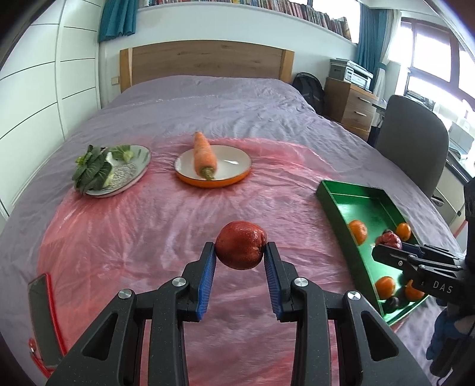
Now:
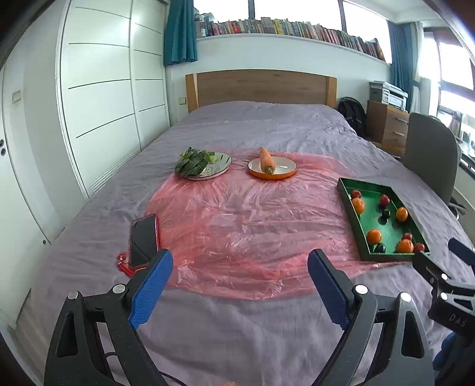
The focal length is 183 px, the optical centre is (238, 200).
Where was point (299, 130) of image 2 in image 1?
[250, 107]
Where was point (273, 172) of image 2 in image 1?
[214, 177]
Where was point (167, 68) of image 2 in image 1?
[102, 45]
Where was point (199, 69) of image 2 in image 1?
[136, 43]
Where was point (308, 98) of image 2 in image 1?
[259, 72]
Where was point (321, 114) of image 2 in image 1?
[275, 89]
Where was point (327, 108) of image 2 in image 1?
[281, 83]
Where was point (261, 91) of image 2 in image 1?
[204, 63]
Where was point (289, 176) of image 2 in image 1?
[241, 180]
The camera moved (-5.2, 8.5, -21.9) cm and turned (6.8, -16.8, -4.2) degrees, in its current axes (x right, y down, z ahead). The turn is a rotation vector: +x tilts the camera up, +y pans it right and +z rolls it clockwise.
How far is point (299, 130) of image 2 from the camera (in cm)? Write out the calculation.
Match in image 1: (250, 107)
Lens distortion: too large to triangulate
Depth ≈ 105.6 cm
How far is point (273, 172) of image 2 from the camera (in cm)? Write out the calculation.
Match in image 1: (214, 177)
Lens distortion: small
With the camera's turn undone = (214, 177) rotated by (-6.8, 16.8, 4.2) degrees = (269, 199)
Shift in y = 199 − 172 = 27 px
Pixels from centre = 199 − 200 = -1 px
Depth = (focal length × move down − pixels from centre × move ahead) ÷ shift = (183 × 8.5 − (-1) × (-21.9)) ÷ 27 = (1555.5 − 21.9) ÷ 27 = 1533.6 ÷ 27 = 56.8 cm
